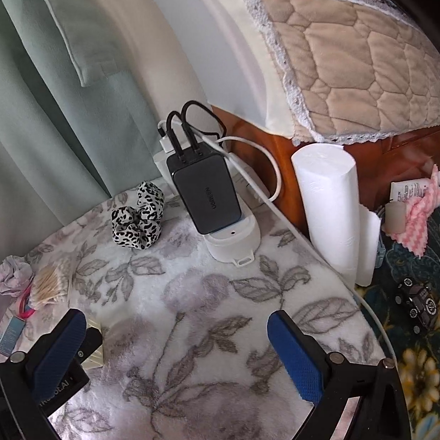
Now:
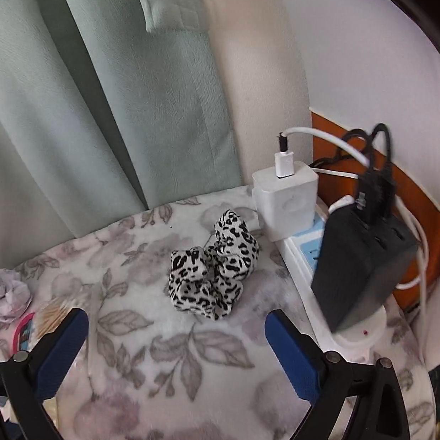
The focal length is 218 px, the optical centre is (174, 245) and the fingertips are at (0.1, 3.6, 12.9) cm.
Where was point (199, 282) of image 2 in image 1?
[127, 224]
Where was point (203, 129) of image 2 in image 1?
[138, 135]
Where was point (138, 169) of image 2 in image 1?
[99, 170]
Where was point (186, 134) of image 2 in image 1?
[126, 140]
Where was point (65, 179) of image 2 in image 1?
[52, 183]
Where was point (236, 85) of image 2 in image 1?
[158, 98]
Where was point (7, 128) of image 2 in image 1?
[11, 153]
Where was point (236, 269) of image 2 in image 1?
[148, 212]
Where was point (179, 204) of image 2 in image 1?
[132, 190]
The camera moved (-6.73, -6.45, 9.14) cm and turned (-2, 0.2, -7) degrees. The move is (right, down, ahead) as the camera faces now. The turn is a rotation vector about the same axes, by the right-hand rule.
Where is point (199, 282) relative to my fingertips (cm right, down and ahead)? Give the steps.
Same point in image 1: (127, 224)
Lens distortion: small
Corrected for the turn = (127, 224) rotated by (2, -0.2, 7) degrees = (129, 211)
Shift in y = 211 - 282 = -71 px
Pixels from centre = 211 - 245 = -34 px
Depth = (focal length · move down - pixels from centre · move ahead) / shift = (218 · (-6.45) - (-34) · 9.14) / (-71) = (-1406.1 - (-310.76)) / (-71) = -1095.34 / (-71) = 15.4 cm
Right of the camera = (x - centre x) · depth / focal length = (199 - 174) · 15.4 / 218 = 1.8 cm
Down from the camera = (y - centre y) · depth / focal length = (282 - 245) · 15.4 / 218 = 2.6 cm
From the fingertips = (right, down, depth) - fingertips = (1.8, 2.6, 15.4) - (0.1, 3.6, 12.9) = (1.7, -1.0, 2.5) cm
Between the fingers? no
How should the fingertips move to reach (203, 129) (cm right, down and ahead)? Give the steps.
Same point in image 1: (138, 135)
Lens distortion: too large to triangulate
Depth by eye ≈ 21.2 cm
Right of the camera ≈ 3.2 cm
Down from the camera ≈ -12.6 cm
From the fingertips = (right, down, depth) - fingertips = (3.2, -12.6, 21.2) - (0.1, 3.6, 12.9) = (3.1, -16.2, 8.3) cm
Between the fingers? no
